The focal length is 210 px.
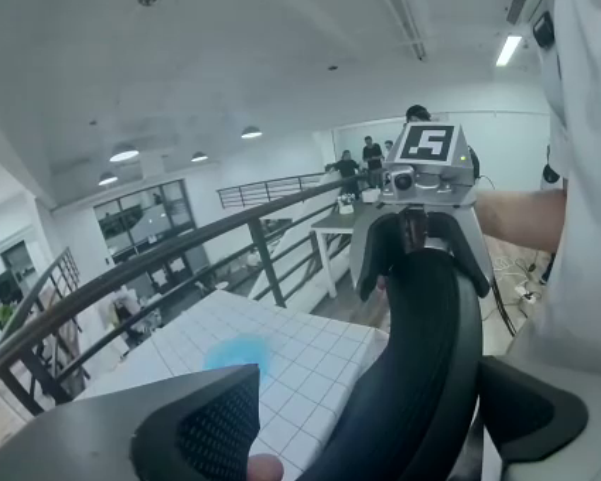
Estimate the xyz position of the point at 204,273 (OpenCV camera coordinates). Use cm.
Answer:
(-57.2, 18.9, 128.0)

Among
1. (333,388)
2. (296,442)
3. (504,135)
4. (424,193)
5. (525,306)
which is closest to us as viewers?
(424,193)

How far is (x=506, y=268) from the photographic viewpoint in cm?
156.5

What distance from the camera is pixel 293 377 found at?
19.86 inches

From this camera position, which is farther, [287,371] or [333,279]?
[333,279]

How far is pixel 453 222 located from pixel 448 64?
18.199ft

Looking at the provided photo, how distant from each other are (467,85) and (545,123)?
1901mm

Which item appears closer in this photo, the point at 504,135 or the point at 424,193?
the point at 424,193

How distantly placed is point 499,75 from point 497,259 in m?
4.169

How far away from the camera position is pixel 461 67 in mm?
2947

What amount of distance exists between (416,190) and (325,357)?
50.5 cm

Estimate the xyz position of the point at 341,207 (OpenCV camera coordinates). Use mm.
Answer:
(365, -308, 1932)

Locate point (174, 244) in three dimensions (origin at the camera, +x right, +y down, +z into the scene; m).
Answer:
(-0.691, 0.014, 1.167)

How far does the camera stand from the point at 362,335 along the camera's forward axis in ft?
1.859

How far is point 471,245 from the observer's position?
0.455ft

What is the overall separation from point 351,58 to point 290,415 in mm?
5713

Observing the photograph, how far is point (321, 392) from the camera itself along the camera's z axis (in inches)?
17.30

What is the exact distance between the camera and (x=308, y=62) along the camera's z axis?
3.964 metres

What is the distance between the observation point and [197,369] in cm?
60.7

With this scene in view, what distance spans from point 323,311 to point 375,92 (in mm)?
5043

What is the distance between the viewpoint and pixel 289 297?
182.3 cm

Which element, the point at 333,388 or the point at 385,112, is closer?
the point at 333,388

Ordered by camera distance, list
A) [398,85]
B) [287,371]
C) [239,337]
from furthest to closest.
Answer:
[398,85] > [239,337] > [287,371]
